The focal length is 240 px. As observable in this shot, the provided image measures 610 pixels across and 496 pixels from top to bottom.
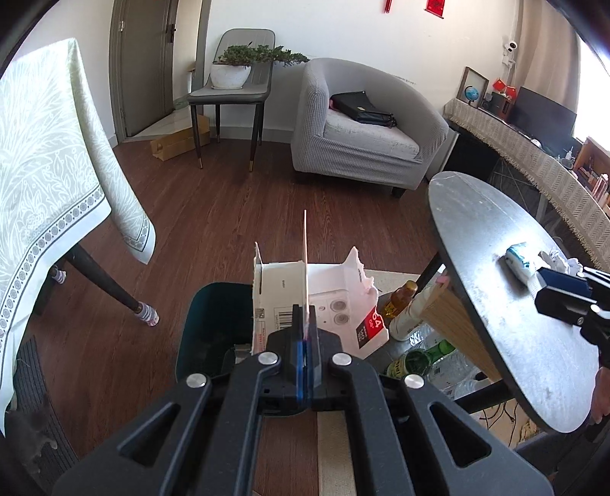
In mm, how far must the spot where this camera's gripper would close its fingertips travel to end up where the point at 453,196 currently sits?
271

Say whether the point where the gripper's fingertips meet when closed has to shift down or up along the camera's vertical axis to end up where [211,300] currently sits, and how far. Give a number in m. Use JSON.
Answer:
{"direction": "down", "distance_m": 0.056}

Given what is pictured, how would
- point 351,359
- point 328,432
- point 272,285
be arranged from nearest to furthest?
1. point 351,359
2. point 272,285
3. point 328,432

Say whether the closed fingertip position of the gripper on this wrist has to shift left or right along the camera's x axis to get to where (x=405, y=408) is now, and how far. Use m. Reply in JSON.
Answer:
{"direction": "right", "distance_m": 0.032}

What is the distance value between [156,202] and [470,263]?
1.164 meters

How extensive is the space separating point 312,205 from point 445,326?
856 mm

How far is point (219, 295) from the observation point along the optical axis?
0.418 m

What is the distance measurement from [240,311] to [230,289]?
8.2 centimetres

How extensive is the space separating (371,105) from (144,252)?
1322 mm

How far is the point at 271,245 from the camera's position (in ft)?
2.810

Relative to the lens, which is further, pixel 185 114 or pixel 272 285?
pixel 185 114

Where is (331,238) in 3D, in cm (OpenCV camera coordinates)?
(11.1, -5.8, 93.3)

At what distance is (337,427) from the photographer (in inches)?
18.55

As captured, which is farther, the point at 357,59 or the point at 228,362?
the point at 357,59

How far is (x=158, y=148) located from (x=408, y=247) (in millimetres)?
1603

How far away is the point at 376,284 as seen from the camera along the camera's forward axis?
2.657 feet

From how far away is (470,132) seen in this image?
1082mm

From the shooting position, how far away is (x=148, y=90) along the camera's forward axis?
141.9cm

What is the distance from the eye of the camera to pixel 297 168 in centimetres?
105.4

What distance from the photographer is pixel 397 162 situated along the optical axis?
988 millimetres

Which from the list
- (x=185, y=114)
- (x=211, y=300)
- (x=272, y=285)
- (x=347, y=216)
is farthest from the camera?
(x=185, y=114)

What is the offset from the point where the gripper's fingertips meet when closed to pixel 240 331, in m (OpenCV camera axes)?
(-0.154, 0.160, 0.412)

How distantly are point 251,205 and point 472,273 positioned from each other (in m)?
0.945

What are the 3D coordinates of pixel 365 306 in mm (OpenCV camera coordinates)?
(35, 31, 127)

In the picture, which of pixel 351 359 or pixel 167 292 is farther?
pixel 167 292

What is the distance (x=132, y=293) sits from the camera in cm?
61.9

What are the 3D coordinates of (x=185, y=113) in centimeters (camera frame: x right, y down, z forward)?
(-126.2, -148.9, 194.2)
